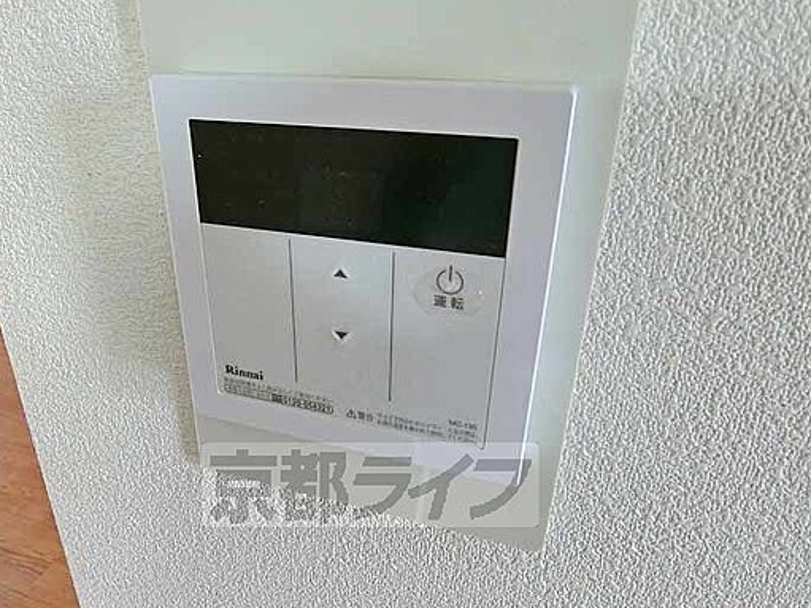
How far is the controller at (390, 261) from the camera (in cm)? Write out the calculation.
Edges: (170, 243), (555, 243)
True size ≈ 12.8 cm
Apparent size = 555 - 170 = 385 px
Focal length ≈ 520 px
Distance = focal length * true size / apparent size = 520 * 12.8 / 385 = 17.3 cm
